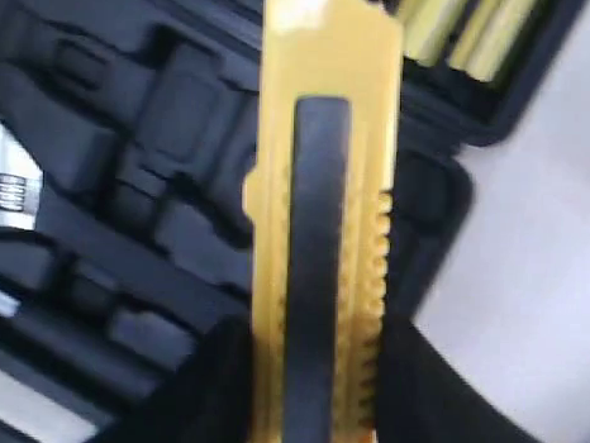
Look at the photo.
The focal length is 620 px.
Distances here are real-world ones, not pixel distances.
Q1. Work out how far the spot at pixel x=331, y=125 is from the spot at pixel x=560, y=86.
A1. Looks like 7.7 inches.

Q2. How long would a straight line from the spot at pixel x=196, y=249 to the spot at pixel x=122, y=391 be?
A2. It comes to 2.8 inches.

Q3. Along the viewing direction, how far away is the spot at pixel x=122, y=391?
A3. It's about 10.7 inches away.

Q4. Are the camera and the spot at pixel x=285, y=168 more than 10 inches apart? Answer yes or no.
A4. no

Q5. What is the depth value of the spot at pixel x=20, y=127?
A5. The camera is 10.3 inches from the spot at pixel x=20, y=127.

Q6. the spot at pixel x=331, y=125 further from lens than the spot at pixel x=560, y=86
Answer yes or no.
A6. no

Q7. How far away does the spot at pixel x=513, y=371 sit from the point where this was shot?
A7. Its depth is about 11.2 inches.

